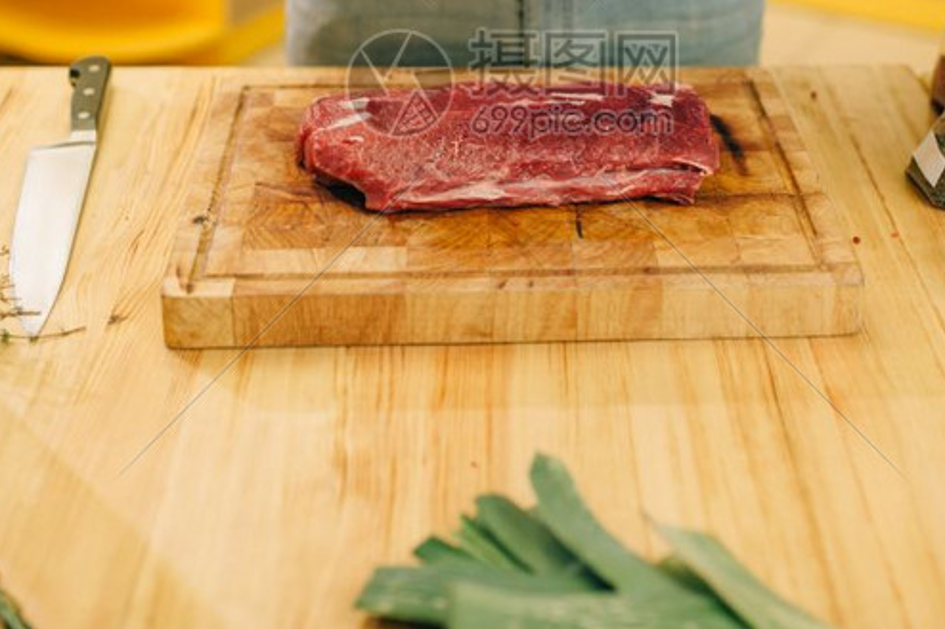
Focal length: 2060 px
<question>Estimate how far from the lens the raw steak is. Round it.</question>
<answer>The picture puts the raw steak at a depth of 1.3 m.</answer>
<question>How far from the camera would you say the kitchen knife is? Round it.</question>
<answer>The kitchen knife has a depth from the camera of 1.3 m.</answer>
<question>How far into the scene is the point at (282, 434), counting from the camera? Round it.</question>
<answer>In this image, the depth of the point at (282, 434) is roughly 1.1 m.</answer>
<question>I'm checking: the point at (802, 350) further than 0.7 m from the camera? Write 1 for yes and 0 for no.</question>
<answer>1</answer>
